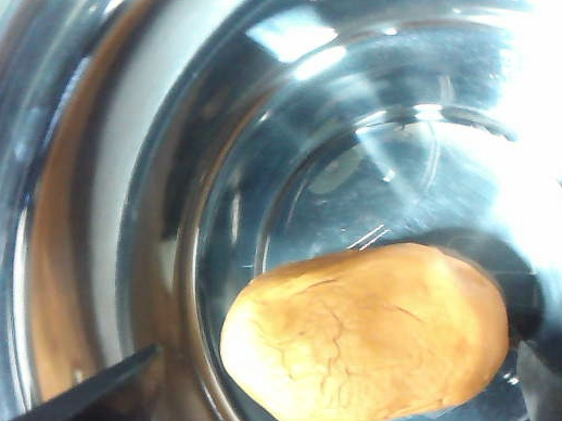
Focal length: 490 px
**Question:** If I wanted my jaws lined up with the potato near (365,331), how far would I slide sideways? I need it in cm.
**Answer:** right 0.5

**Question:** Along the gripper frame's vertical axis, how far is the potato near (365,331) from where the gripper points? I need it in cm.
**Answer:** up 0.3

